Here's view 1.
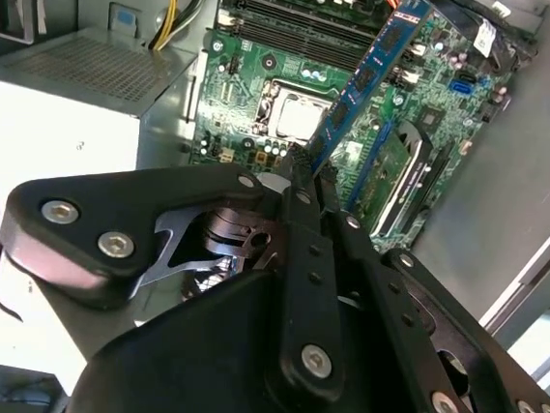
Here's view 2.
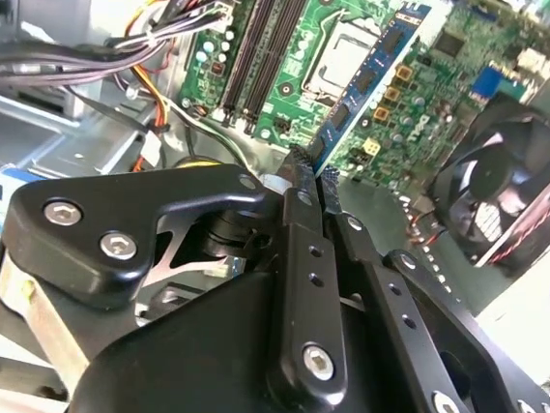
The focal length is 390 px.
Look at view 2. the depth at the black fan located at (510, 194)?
From the lens, the black fan located at (510, 194) is about 23.3 cm away.
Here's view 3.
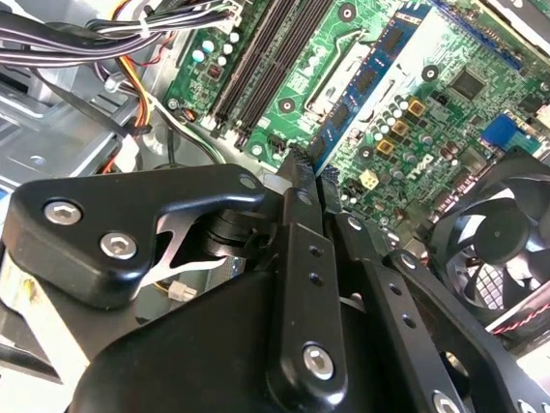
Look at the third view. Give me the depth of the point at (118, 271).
The point at (118, 271) has a depth from the camera of 6.9 cm.
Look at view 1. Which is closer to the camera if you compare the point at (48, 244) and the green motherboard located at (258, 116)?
Of the two, the point at (48, 244) and the green motherboard located at (258, 116), the one nearest the camera is the point at (48, 244).
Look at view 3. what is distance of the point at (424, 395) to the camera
The distance from the camera to the point at (424, 395) is 6.4 cm.
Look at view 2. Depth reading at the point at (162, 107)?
In camera coordinates, the point at (162, 107) has a depth of 30.3 cm.
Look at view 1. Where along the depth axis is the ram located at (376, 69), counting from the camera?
The distance between the camera and the ram located at (376, 69) comes out to 14.8 cm.
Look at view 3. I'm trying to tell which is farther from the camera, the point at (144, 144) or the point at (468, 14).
Ranking the point at (144, 144) and the point at (468, 14) by depth, the farther comes out as the point at (144, 144).
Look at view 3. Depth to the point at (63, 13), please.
The z-distance from the camera to the point at (63, 13) is 26.7 cm.
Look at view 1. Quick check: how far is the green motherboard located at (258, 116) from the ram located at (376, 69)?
From the green motherboard located at (258, 116) to the ram located at (376, 69) it is 19.3 cm.
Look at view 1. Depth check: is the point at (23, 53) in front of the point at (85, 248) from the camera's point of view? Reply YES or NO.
NO
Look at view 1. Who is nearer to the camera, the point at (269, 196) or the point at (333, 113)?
For the point at (269, 196) versus the point at (333, 113), closer to the camera is the point at (269, 196).
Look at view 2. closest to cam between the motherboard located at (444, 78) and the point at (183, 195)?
In the depth comparison of the motherboard located at (444, 78) and the point at (183, 195), the closer one is the point at (183, 195).
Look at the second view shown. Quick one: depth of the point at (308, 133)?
The z-distance from the camera to the point at (308, 133) is 33.9 cm.
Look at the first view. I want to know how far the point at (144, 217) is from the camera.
From where the picture was taken, the point at (144, 217) is about 8.3 cm away.
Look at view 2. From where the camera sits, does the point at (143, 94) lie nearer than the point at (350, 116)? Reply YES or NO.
NO
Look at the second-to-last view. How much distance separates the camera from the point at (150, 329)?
Looking through the camera, the point at (150, 329) is about 6.4 cm away.
